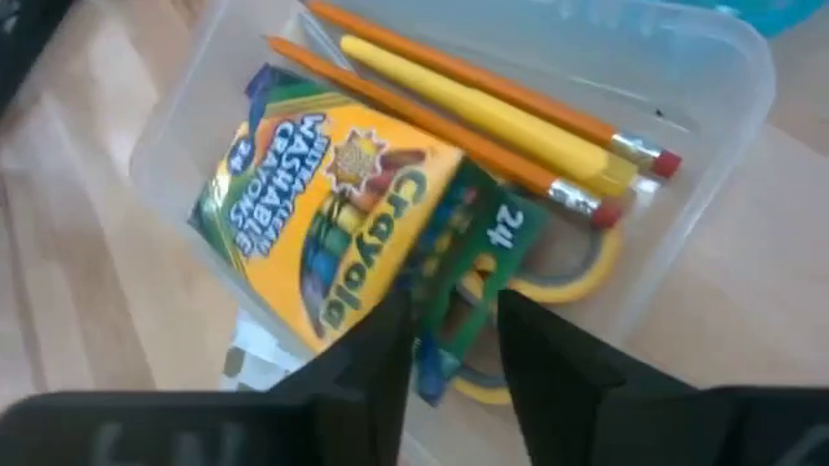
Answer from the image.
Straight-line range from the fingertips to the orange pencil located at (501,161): 0.05 m.
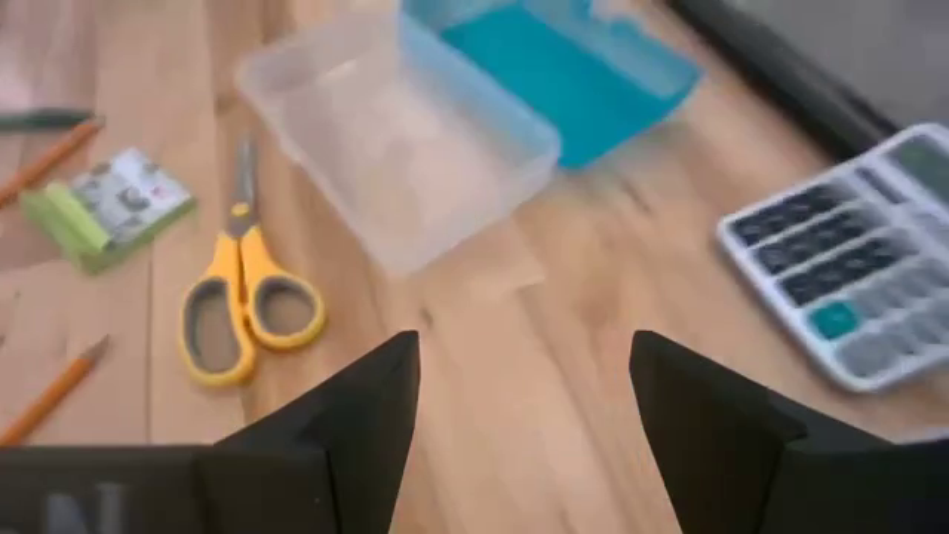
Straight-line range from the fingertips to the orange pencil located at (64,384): 0.27 m.
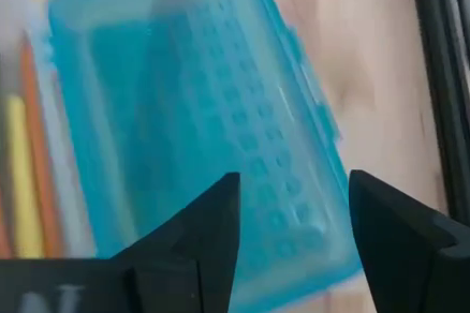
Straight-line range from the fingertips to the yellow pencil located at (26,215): 0.15 m.
